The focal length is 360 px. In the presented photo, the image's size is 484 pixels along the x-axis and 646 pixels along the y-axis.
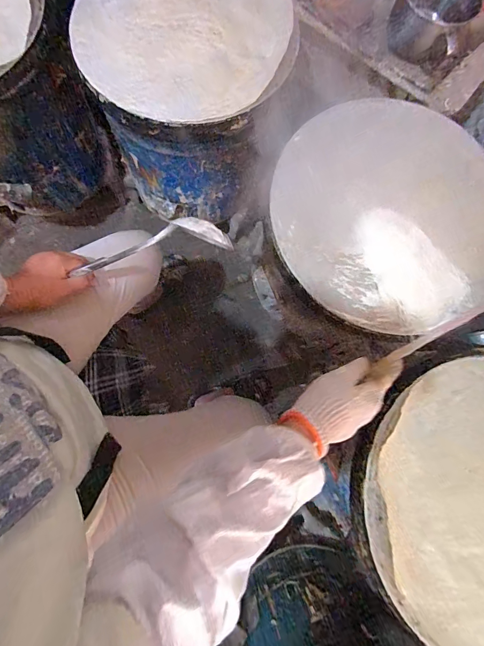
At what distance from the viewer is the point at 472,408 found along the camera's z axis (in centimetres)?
52.4

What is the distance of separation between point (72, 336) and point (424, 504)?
0.56 m

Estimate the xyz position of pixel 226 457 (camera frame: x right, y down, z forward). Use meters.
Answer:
(-0.018, 0.140, 0.404)

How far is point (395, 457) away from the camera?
509 millimetres

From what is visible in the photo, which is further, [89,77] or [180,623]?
[89,77]

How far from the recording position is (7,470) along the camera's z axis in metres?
0.28

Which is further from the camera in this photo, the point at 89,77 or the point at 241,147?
the point at 241,147

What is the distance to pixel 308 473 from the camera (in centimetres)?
38.1

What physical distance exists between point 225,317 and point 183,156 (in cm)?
63.6

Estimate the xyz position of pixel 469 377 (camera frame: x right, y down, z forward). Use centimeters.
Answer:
(32.0, 7.0, 52.8)

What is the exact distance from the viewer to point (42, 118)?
643mm

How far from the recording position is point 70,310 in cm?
56.0

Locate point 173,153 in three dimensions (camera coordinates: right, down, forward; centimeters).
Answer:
(-12.7, -31.7, 61.8)

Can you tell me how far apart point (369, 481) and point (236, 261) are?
808mm

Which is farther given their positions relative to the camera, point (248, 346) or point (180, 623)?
point (248, 346)

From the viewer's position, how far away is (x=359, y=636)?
61.6 cm

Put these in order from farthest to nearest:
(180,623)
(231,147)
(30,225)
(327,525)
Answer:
(30,225)
(327,525)
(231,147)
(180,623)

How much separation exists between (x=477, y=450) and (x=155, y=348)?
2.870 feet

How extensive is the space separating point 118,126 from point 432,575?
2.597 feet

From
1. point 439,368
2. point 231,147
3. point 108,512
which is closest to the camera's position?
point 108,512

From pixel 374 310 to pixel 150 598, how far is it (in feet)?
1.34

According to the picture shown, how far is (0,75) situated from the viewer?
0.51 m

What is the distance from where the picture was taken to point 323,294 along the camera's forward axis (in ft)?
1.69
